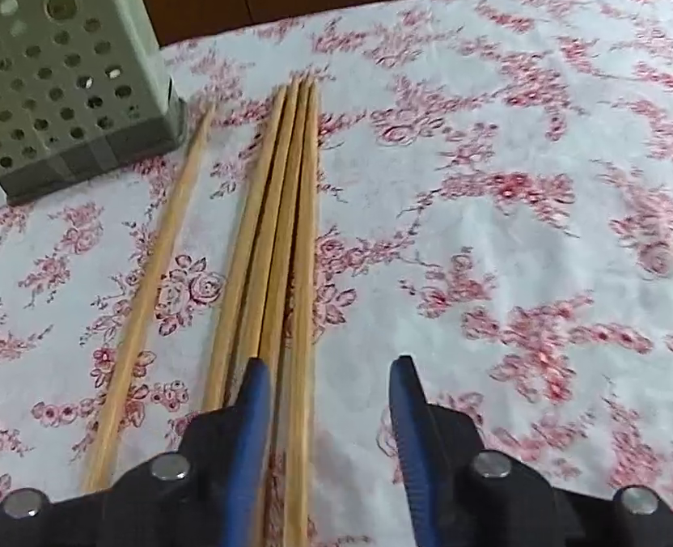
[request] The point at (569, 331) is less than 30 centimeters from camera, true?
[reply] Yes
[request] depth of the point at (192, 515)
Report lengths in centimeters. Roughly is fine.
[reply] 7 centimeters
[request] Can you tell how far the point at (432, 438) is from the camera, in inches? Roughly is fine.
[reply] 4 inches
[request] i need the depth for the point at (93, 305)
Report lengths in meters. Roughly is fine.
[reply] 0.20 meters
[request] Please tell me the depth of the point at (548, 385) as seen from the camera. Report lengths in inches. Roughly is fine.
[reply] 6 inches
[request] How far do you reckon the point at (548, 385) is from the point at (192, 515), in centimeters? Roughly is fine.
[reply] 12 centimeters
